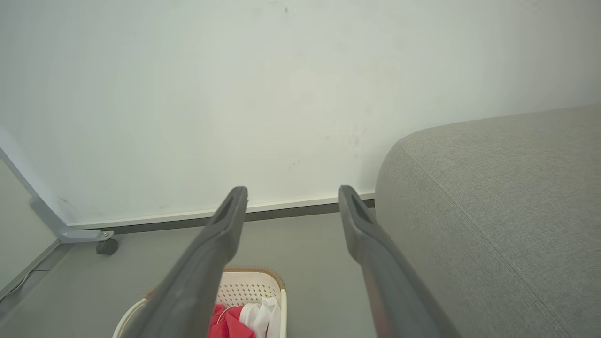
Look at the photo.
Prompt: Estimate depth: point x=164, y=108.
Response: Estimated at 61.8 centimeters.

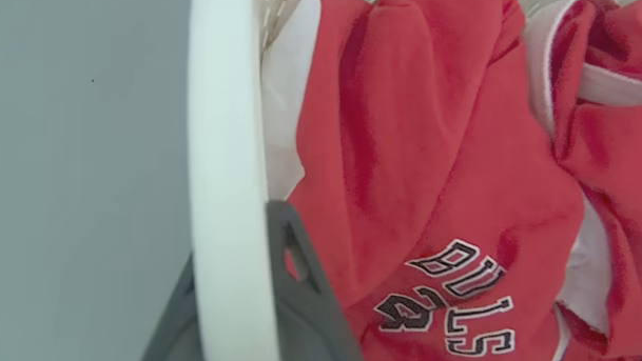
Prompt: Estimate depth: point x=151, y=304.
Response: Estimated at 22.1 centimeters.

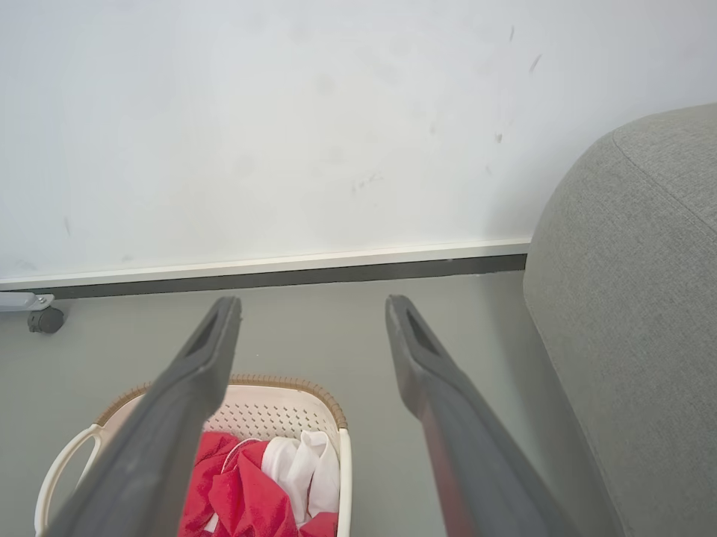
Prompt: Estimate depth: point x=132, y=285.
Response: Estimated at 74.9 centimeters.

